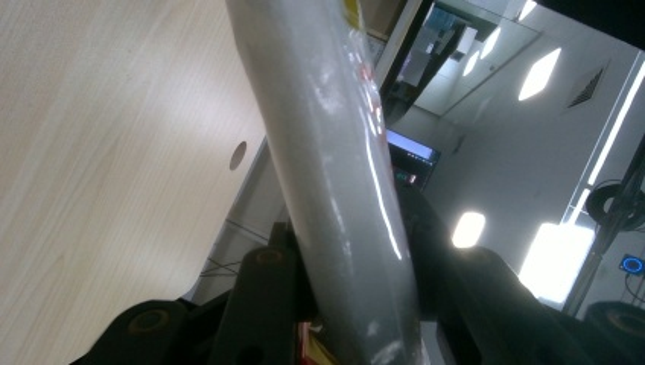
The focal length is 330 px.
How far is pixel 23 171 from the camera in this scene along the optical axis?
18.7cm

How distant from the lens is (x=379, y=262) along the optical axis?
69 millimetres

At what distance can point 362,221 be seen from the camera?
6.8 cm

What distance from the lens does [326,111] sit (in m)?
0.065

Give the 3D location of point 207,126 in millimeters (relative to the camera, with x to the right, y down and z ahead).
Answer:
(-130, -63, 375)

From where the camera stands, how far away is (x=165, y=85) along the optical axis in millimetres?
271

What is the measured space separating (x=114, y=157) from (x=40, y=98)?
8.1cm

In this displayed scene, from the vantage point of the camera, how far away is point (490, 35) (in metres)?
2.516

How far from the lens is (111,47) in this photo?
0.206 m

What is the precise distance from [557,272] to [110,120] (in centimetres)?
152.7

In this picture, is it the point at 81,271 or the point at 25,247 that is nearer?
the point at 25,247

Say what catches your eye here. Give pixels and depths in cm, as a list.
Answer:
- bag [327, 160]: 6.6 cm

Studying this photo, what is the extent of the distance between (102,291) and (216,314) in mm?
328

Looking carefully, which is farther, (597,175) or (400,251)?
(597,175)

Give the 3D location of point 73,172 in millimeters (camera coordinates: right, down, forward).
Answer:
(-167, -7, 221)

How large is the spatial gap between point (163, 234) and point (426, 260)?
380 mm

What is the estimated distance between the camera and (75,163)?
0.219m

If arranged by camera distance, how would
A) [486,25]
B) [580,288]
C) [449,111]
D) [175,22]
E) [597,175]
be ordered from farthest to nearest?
[449,111] > [486,25] > [597,175] > [580,288] > [175,22]
